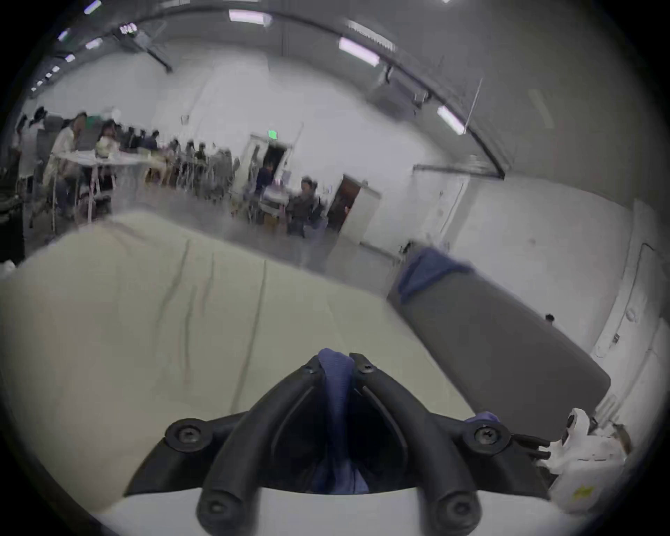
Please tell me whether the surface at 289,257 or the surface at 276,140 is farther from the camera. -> The surface at 276,140.
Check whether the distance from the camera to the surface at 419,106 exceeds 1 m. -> Yes.
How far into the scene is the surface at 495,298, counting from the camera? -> 0.73 m.
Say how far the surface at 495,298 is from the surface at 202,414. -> 1.14 m.
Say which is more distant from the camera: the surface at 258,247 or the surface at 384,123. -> The surface at 384,123.
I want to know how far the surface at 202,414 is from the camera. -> 0.29 m.
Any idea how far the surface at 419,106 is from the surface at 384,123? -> 3.99 m.
